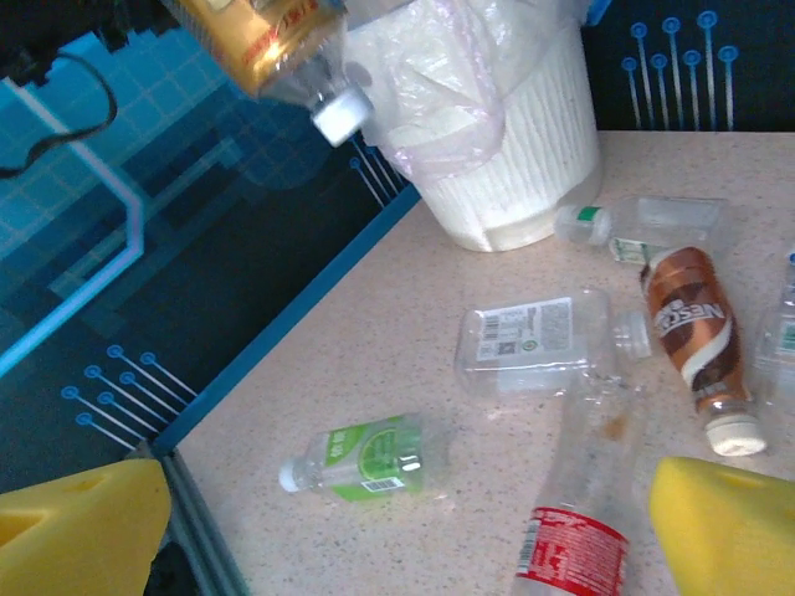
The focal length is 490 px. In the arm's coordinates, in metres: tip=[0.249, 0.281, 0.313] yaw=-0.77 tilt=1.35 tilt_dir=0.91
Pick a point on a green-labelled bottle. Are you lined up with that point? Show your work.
Green-labelled bottle: at (365, 460)
Going straight down, the gripper lands: below the image
Error right in the image ≈ -0.157 m
Error up in the image ≈ 0.181 m
Image right, in the arm's axes = (cos(yaw), sin(yaw)) = (cos(-0.77), sin(-0.77)) = (0.718, -0.696)
Image up, in the arm's axes = (-sin(yaw), cos(yaw)) = (0.696, 0.718)
Move = error right × image right + error up × image up = -0.157 × (0.718, -0.696) + 0.181 × (0.696, 0.718) = (0.013, 0.239) m
New position = tip + move = (0.249, 0.281) + (0.013, 0.239) = (0.262, 0.520) m
Length of the move = √(0.013² + 0.239²) = 0.239 m
Lined up (within 0.02 m)? 0.239 ≥ 0.02, so no
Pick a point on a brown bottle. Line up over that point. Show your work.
Brown bottle: at (690, 330)
Going straight down, the gripper lands: below the image
Error right in the image ≈ 0.116 m
Error up in the image ≈ 0.210 m
Image right, in the arm's axes = (cos(yaw), sin(yaw)) = (cos(-0.77), sin(-0.77)) = (0.718, -0.696)
Image up, in the arm's axes = (-sin(yaw), cos(yaw)) = (0.696, 0.718)
Move = error right × image right + error up × image up = 0.116 × (0.718, -0.696) + 0.210 × (0.696, 0.718) = (0.229, 0.070) m
New position = tip + move = (0.249, 0.281) + (0.229, 0.070) = (0.478, 0.351) m
Length of the move = √(0.229² + 0.070²) = 0.239 m
Lined up already (within 0.02 m)? 0.239 ≥ 0.02, so no
